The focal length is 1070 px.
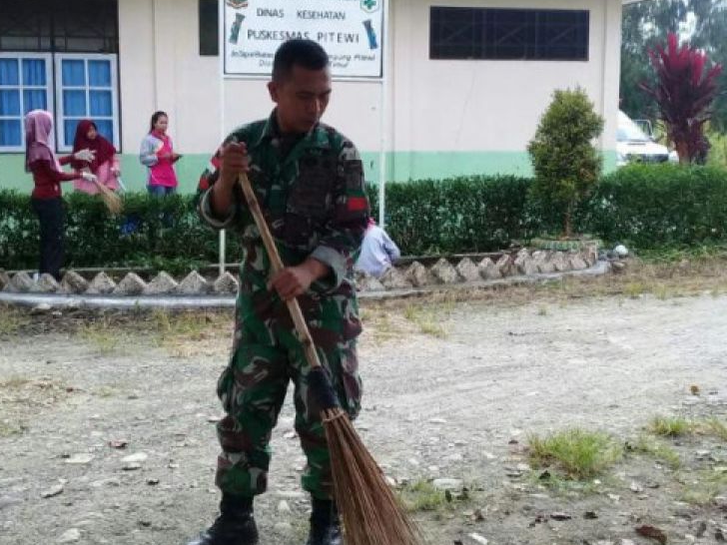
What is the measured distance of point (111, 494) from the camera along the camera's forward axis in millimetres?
4570

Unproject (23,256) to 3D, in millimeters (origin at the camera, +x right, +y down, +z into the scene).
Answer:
(-3273, -159, 10316)

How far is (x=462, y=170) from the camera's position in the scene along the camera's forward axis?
13.7 m

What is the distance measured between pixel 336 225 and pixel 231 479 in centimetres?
97

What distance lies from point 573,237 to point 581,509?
7296 millimetres

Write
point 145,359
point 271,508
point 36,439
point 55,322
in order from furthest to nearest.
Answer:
point 55,322, point 145,359, point 36,439, point 271,508

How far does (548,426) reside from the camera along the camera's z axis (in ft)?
18.3

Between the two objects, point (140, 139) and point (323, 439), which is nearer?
point (323, 439)

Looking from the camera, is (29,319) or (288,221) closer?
(288,221)

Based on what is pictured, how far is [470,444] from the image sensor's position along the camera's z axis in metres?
5.27

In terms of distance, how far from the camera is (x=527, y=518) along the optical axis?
4.30m

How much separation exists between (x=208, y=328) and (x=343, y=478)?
4897 millimetres

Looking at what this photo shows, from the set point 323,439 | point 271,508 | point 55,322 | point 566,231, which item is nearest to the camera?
point 323,439

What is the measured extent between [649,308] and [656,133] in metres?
19.3

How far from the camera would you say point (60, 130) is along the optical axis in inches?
489

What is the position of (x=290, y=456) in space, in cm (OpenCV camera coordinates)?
(-35, 87, 506)

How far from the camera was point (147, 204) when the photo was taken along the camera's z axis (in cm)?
1015

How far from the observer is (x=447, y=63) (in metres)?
13.5

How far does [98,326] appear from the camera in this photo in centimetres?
833

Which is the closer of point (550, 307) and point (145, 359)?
point (145, 359)

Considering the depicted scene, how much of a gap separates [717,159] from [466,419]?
69.7ft

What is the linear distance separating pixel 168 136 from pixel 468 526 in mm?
8787

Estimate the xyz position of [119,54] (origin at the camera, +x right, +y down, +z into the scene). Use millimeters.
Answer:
(-2851, -2548, 12501)
